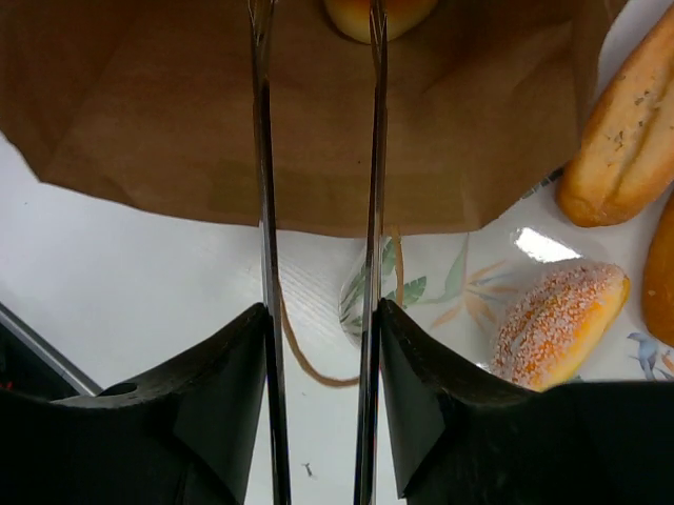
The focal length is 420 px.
Q: Suppose the robot spins its wrist half a turn around the camera's viewing axis. Would the orange bun seen at 553,326 then appear left or right of the round golden bun seen at 354,20?
A: Left
Q: Which of left or right would make the claim 'the orange bun seen at 553,326 isn't on the gripper's ___' the truth, judging by the camera view?
A: Left
Q: In top-left-origin pixel coordinates, is the y of the orange bun seen at 553,326 minus the y of the round golden bun seen at 354,20 negative or positive?
A: Positive
